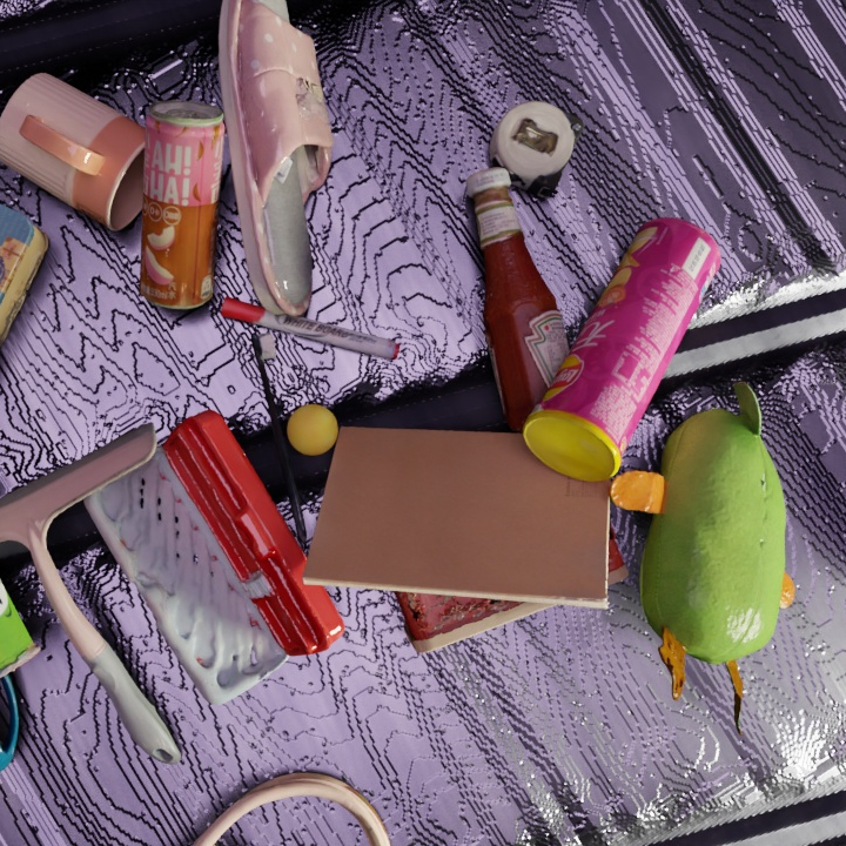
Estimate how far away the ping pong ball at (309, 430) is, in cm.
84.4
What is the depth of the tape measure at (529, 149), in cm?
86.3
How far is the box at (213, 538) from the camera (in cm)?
81.4
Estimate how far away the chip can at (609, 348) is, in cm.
79.9
